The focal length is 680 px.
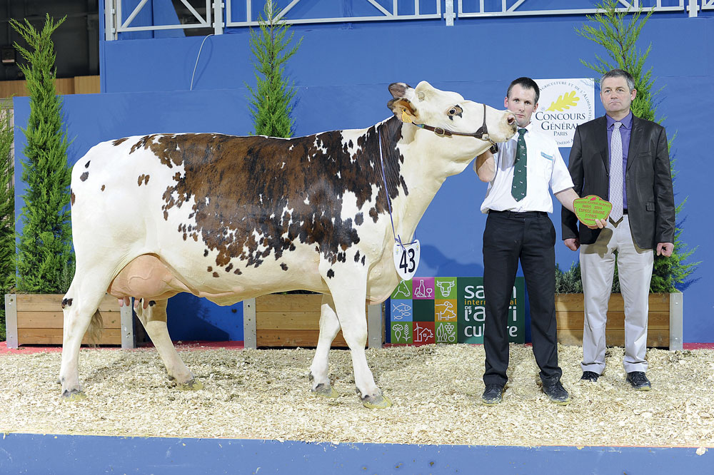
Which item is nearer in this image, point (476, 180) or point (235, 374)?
point (235, 374)

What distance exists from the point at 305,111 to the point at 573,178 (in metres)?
2.90

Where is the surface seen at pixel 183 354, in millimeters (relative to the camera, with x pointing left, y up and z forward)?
(1442, -978, 5641)

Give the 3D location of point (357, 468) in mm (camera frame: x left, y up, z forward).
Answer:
(-2, -1030, 3021)

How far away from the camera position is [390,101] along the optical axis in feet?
11.6

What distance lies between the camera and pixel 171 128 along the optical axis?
6.43 meters

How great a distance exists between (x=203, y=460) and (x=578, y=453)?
5.50 ft

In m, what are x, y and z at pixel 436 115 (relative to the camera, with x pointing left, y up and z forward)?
(-0.42, 0.64, 3.58)

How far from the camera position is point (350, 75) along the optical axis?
7.20m

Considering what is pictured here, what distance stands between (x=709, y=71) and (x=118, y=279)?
234 inches

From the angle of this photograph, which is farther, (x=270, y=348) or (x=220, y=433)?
(x=270, y=348)

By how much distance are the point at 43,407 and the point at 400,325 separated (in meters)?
3.17

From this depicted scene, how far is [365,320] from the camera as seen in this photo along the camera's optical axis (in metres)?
3.63

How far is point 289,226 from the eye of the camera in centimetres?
366

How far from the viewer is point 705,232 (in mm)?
6176

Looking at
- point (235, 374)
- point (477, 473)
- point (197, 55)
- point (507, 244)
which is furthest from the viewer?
point (197, 55)

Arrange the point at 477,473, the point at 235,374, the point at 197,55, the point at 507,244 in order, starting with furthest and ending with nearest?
the point at 197,55 → the point at 235,374 → the point at 507,244 → the point at 477,473

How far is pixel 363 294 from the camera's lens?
3.60 metres

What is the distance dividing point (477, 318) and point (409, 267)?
2527 millimetres

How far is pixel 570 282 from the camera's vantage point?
19.9 ft

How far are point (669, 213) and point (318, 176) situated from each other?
2246mm

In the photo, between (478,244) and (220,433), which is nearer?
(220,433)

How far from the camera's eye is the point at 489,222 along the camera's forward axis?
3.90 m
